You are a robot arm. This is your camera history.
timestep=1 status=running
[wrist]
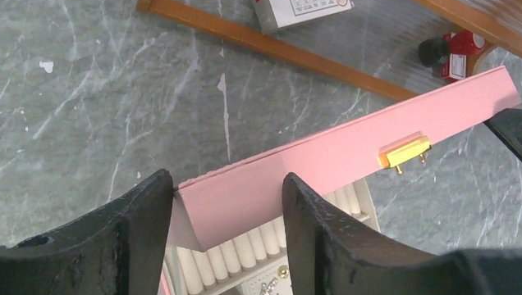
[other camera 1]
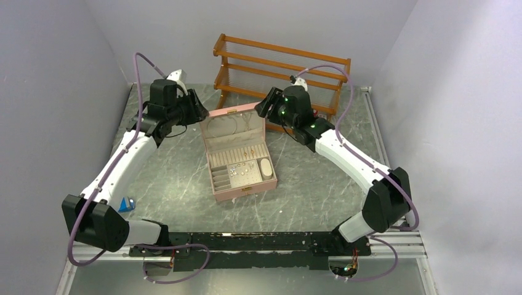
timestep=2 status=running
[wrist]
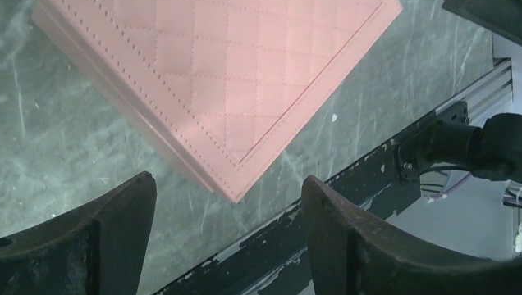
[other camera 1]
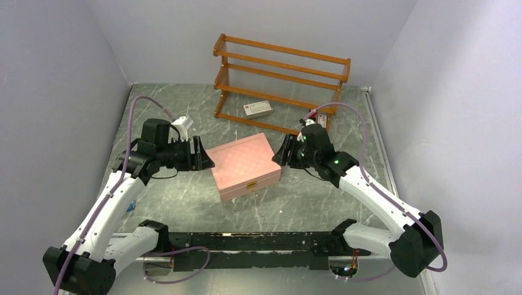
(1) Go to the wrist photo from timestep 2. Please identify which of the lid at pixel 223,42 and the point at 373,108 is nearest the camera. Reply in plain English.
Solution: Measured from the camera, the closer of the lid at pixel 223,42 and the point at 373,108 is the lid at pixel 223,42.
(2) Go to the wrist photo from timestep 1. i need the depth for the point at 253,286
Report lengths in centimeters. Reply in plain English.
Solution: The point at 253,286 has a depth from the camera of 33.3 cm.
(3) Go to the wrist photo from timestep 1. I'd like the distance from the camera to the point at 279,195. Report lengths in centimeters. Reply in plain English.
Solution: The distance from the camera to the point at 279,195 comes out to 15.2 cm.
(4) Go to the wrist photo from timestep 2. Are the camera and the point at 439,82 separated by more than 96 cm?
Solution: No
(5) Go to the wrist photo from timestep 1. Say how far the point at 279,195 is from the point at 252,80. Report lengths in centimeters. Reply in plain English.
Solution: A straight line from the point at 279,195 to the point at 252,80 would be 28.7 cm long.
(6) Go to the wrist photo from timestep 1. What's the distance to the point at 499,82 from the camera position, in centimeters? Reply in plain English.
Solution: The image puts the point at 499,82 at a depth of 23.0 cm.
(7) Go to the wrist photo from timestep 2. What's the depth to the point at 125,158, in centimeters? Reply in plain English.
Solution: The point at 125,158 sits 30.6 cm from the camera.
